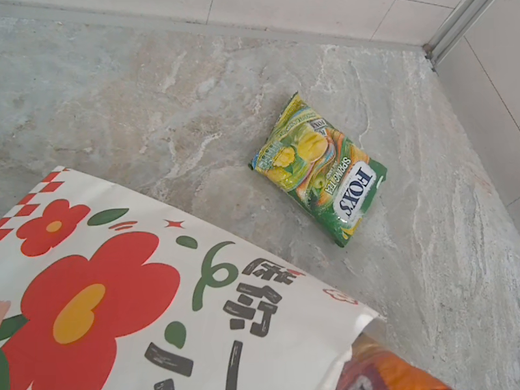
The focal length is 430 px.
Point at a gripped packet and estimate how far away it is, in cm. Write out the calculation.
Location: (311, 160)
Edges: (273, 130), (366, 210)
Apparent size = sqrt((366 - 273)^2 + (210 - 130)^2) = 123 px
Actual size ≈ 15.2 cm
Depth = focal length * actual size / apparent size = 430 * 15.2 / 123 = 53.1 cm
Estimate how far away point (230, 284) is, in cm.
20.7
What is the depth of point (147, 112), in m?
0.496
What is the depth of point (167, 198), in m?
0.458
